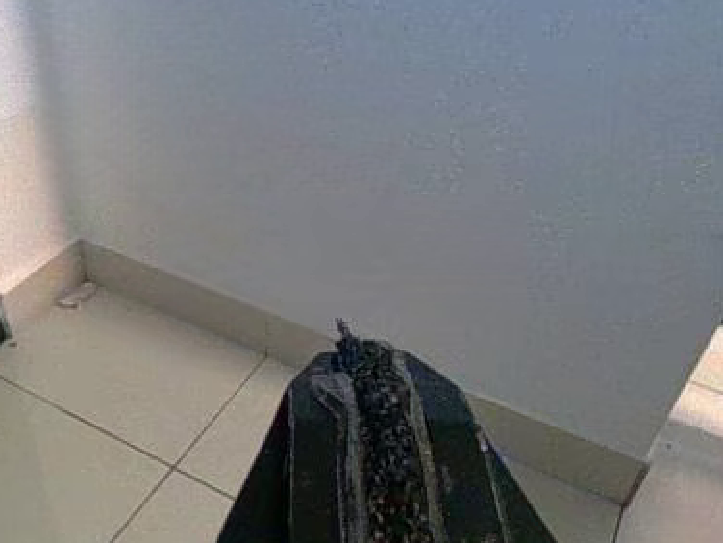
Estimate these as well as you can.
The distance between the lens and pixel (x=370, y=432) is 3.2 in.
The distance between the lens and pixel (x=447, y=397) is 3.5 in.
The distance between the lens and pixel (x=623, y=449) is 40.2 in.
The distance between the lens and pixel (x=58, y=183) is 45.8 in.
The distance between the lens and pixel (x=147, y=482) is 39.4 in.
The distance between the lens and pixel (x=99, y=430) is 41.5 in.
